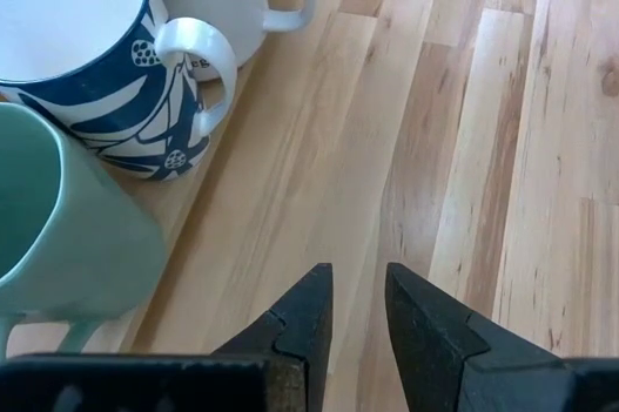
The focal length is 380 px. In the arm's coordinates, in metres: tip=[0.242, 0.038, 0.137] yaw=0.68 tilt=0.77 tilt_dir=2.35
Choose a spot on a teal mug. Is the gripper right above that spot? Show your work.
Teal mug: at (21, 223)
Going straight down, the gripper lands at: (367, 336)
Gap right in the image ≈ -0.180 m
Gap up in the image ≈ 0.049 m
Image right, in the arm's axes = (cos(yaw), sin(yaw)) = (cos(0.68), sin(0.68)) = (0.778, 0.629)
Image up, in the arm's axes = (-sin(yaw), cos(yaw)) = (-0.629, 0.778)
Move = gap right × image right + gap up × image up = -0.180 × (0.778, 0.629) + 0.049 × (-0.629, 0.778) = (-0.171, -0.075) m
New position = tip + move = (0.242, 0.038) + (-0.171, -0.075) = (0.071, -0.037) m
Distance to move = √((-0.171)² + (-0.075)²) = 0.187 m
Lined up (within 0.02 m)? 0.187 ≥ 0.02, so no
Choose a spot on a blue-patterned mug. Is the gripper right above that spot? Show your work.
Blue-patterned mug: at (80, 81)
Going straight down, the gripper lands at: (367, 336)
Gap right in the image ≈ -0.109 m
Gap up in the image ≈ 0.083 m
Image right, in the arm's axes = (cos(yaw), sin(yaw)) = (cos(0.68), sin(0.68)) = (0.778, 0.629)
Image up, in the arm's axes = (-sin(yaw), cos(yaw)) = (-0.629, 0.778)
Move = gap right × image right + gap up × image up = -0.109 × (0.778, 0.629) + 0.083 × (-0.629, 0.778) = (-0.137, -0.004) m
New position = tip + move = (0.242, 0.038) + (-0.137, -0.004) = (0.105, 0.034) m
Distance to move = √((-0.137)² + (-0.004)²) = 0.137 m
Lined up (within 0.02 m)? 0.137 ≥ 0.02, so no
